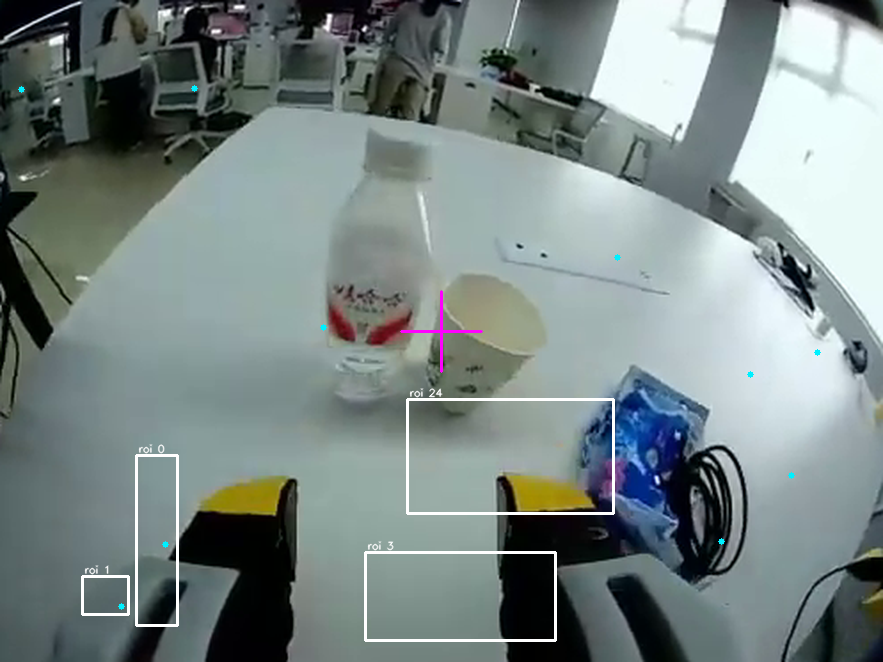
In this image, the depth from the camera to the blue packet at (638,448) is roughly twenty-three centimetres.
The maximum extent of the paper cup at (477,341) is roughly nine centimetres.
